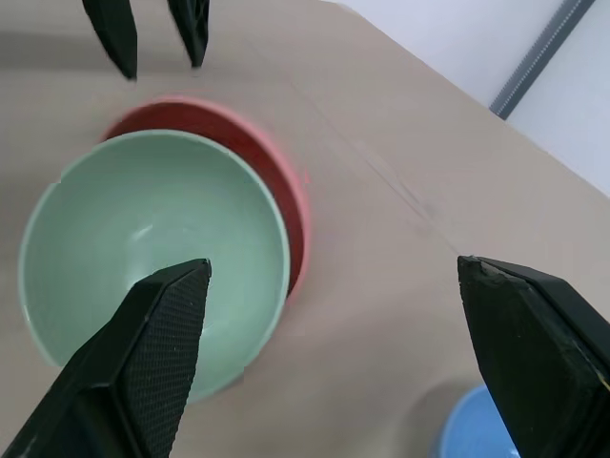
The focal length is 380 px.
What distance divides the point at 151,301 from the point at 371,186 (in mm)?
347

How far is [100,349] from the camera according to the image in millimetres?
62

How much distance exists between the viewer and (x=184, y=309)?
0.269ft

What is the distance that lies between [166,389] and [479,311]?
70 millimetres

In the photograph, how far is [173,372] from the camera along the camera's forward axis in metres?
0.08

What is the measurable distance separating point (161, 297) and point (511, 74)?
100.9cm

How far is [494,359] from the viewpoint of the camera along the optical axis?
0.08 metres

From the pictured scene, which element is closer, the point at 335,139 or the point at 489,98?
the point at 335,139

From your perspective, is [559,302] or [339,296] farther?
[339,296]

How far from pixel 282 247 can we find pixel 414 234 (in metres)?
0.22

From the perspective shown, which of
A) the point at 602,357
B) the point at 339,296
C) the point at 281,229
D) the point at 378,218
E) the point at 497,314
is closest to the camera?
the point at 602,357

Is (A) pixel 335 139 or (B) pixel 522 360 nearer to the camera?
(B) pixel 522 360

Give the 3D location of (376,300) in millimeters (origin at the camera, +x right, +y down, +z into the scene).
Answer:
(61, 55, 292)

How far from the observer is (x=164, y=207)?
20.7 cm

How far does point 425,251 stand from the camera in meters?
0.35

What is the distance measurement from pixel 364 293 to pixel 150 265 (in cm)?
16.2

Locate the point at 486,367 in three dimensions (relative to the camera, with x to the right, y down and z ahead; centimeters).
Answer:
(4.2, 3.1, 8.4)

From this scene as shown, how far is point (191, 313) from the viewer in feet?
0.28

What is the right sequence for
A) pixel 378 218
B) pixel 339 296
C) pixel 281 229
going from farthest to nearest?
pixel 378 218 → pixel 339 296 → pixel 281 229

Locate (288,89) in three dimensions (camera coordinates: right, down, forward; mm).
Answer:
(-12, -181, 487)

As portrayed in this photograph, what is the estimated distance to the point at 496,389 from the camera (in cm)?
7.9

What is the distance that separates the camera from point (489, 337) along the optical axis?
3.24 inches

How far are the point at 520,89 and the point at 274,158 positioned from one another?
86.6cm
